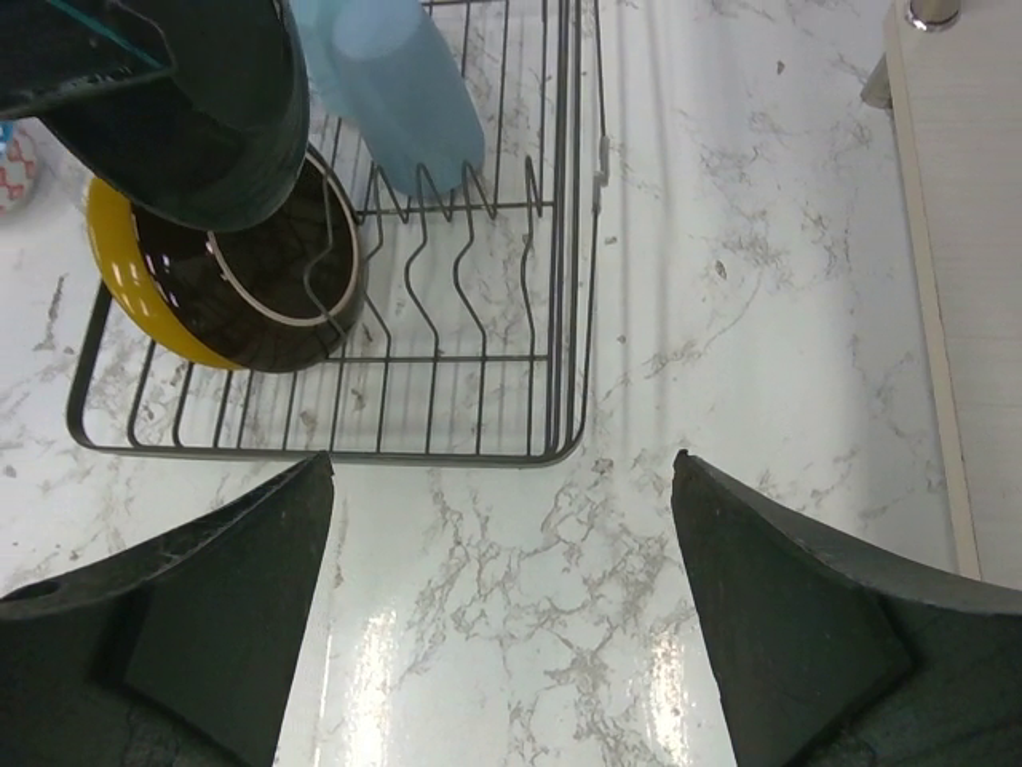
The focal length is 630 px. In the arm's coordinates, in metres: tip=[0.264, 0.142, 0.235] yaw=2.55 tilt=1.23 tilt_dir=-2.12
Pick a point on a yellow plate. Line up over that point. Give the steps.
Yellow plate: pixel (144, 312)
Where the gripper would land: (558, 558)
Error right in the image ≈ -0.203 m
Error up in the image ≈ 0.117 m
Image right, in the arm's axes = (cos(yaw), sin(yaw)) = (cos(2.55), sin(2.55)) = (-0.830, 0.558)
Image up, in the arm's axes = (-sin(yaw), cos(yaw)) = (-0.558, -0.830)
Move = error right × image right + error up × image up = -0.203 × (-0.830, 0.558) + 0.117 × (-0.558, -0.830) = (0.103, -0.210) m
Goal = tip + move = (0.264, 0.142) + (0.103, -0.210) = (0.367, -0.068) m
Distance to move = √(0.103² + (-0.210)²) = 0.234 m
Already lined up (within 0.02 m)? 0.234 ≥ 0.02, so no
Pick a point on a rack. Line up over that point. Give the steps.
Rack: pixel (433, 459)
Where the gripper would land: (558, 558)
Error right in the image ≈ -0.073 m
Error up in the image ≈ 0.059 m
Image right, in the arm's axes = (cos(yaw), sin(yaw)) = (cos(2.55), sin(2.55)) = (-0.830, 0.558)
Image up, in the arm's axes = (-sin(yaw), cos(yaw)) = (-0.558, -0.830)
Move = error right × image right + error up × image up = -0.073 × (-0.830, 0.558) + 0.059 × (-0.558, -0.830) = (0.028, -0.090) m
Goal = tip + move = (0.264, 0.142) + (0.028, -0.090) = (0.292, 0.052) m
Distance to move = √(0.028² + (-0.090)²) = 0.094 m
Already lined up (within 0.02 m)? 0.094 ≥ 0.02, so no
